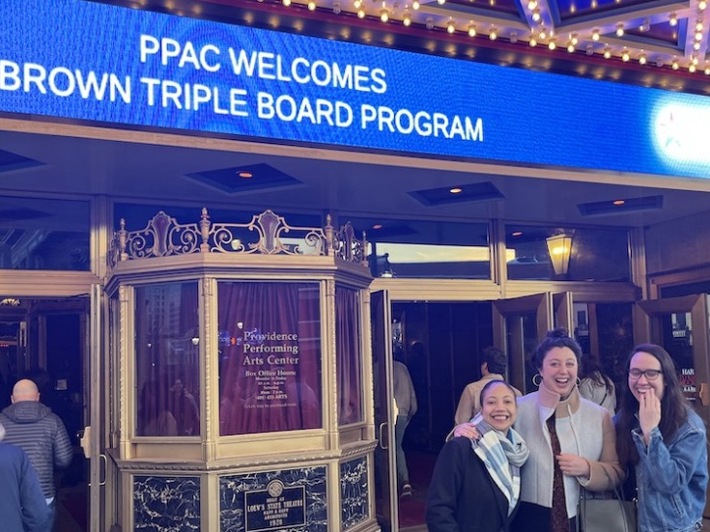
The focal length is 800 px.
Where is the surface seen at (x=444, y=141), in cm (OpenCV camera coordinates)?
(62, -87, 554)

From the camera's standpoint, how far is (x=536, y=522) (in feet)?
9.59

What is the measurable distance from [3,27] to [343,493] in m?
3.64

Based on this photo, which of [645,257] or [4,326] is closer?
[645,257]

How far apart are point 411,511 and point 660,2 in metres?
4.78

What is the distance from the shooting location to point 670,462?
2.77 m

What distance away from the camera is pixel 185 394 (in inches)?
212

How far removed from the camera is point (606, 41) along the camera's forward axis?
6.12 metres

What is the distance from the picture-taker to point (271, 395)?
215 inches

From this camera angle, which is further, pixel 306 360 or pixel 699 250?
pixel 699 250

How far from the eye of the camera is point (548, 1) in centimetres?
564

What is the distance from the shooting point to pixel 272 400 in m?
5.47

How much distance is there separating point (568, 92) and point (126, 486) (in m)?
4.31

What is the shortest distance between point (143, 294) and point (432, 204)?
2.66 m

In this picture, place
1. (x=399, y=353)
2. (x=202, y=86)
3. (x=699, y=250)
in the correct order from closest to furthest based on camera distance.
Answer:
(x=202, y=86)
(x=699, y=250)
(x=399, y=353)

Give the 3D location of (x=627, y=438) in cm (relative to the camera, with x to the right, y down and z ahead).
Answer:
(102, 65, 299)

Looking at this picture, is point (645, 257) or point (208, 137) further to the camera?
point (645, 257)

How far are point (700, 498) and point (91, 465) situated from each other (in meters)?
4.07

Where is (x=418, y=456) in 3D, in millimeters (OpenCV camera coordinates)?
(899, 2685, 11235)

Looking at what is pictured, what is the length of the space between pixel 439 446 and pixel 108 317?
6620 mm

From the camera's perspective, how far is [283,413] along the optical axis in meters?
5.48

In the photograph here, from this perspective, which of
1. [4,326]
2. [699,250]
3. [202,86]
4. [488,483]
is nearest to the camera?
[488,483]

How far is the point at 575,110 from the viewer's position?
6090mm
